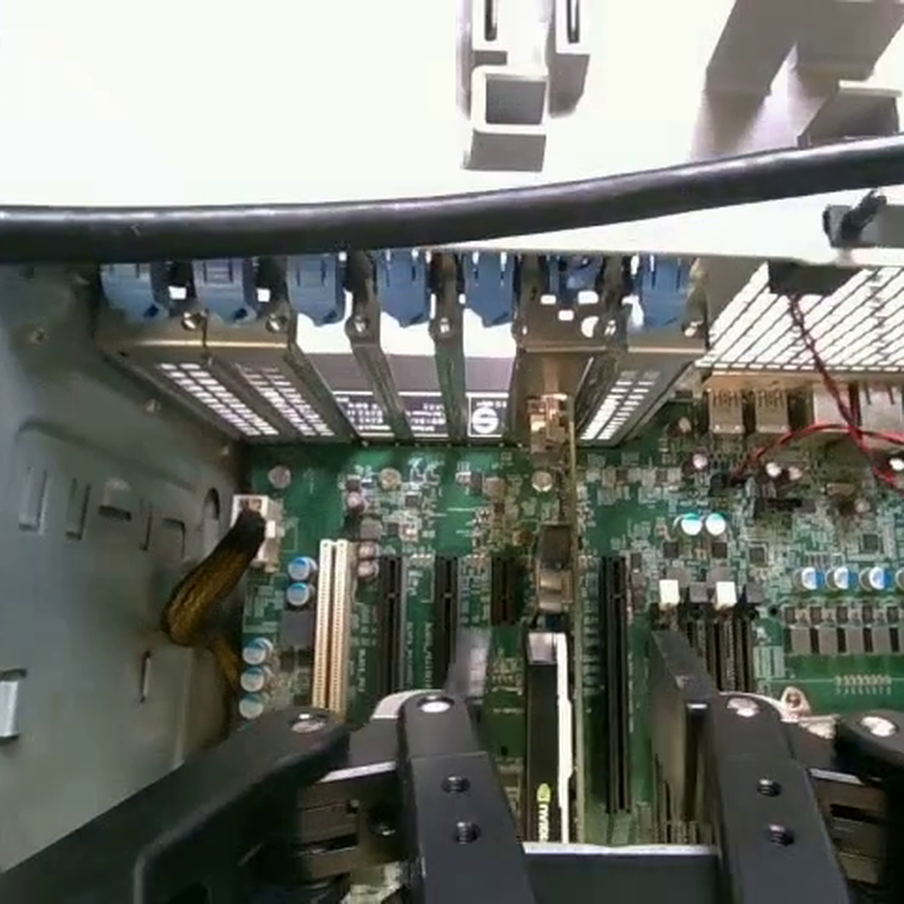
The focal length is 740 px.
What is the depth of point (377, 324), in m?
0.180
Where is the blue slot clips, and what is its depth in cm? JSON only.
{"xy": [402, 285], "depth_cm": 16.9}
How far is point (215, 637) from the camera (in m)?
0.255
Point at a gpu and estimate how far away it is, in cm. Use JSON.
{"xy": [550, 752], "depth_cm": 19.9}
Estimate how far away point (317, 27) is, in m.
0.339
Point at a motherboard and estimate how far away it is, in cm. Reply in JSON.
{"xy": [799, 564], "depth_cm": 28.5}
